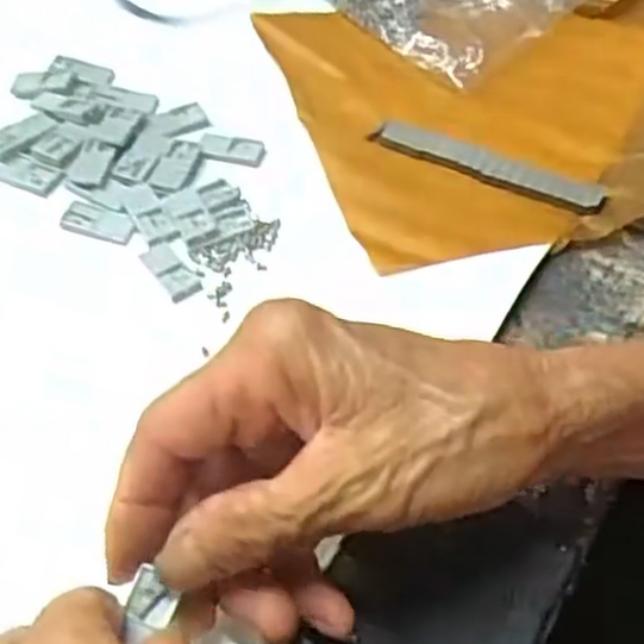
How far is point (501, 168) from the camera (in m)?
0.36
